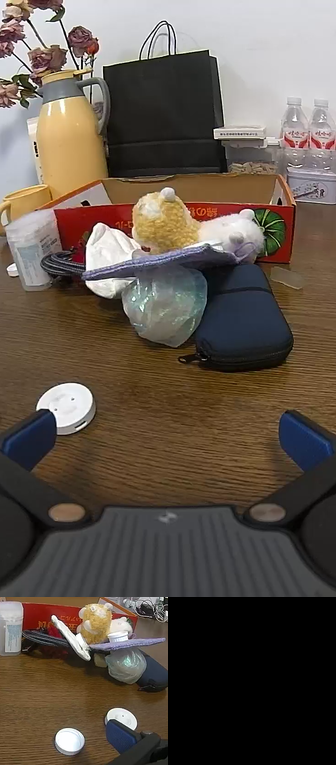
For this image, determine the depth of the purple cloth near <129, 642>. [centimeters]

26.7 centimeters

For this image, determine the depth of the red cardboard box near <36, 618>. [centimeters]

36.9 centimeters

For this image, determine the depth of the spot at <61, 702>. [centimeters]

24.9 centimeters

For this image, determine the depth of the yellow plush toy near <96, 622>. [centimeters]

33.0 centimeters

For this image, determine the depth of the spot at <14, 689>. [centimeters]

24.7 centimeters

For this image, determine the depth of the spot at <58, 715>. [centimeters]

23.0 centimeters

